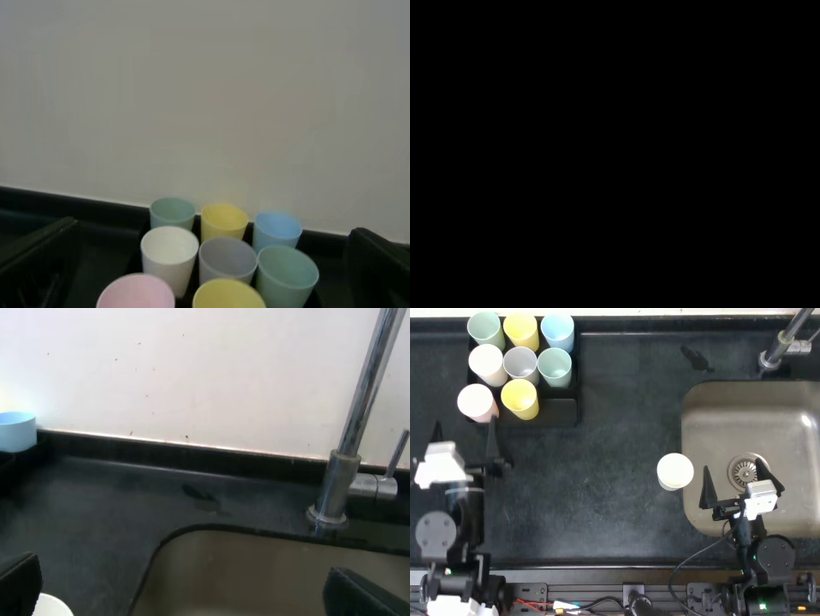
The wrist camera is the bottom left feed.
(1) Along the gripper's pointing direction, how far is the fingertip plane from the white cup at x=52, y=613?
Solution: About 3.6 in
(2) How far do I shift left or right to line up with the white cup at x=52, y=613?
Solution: Left: 4.6 in
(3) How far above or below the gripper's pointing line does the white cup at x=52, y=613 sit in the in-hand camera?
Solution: Down: 6.1 in
